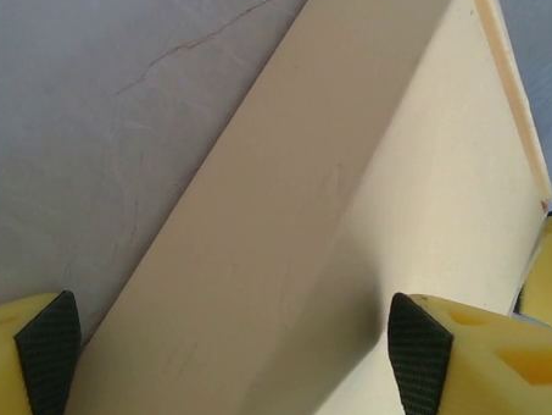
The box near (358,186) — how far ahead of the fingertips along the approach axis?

5mm

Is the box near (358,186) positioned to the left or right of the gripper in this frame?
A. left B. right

B. right

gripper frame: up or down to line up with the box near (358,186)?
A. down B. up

B. up

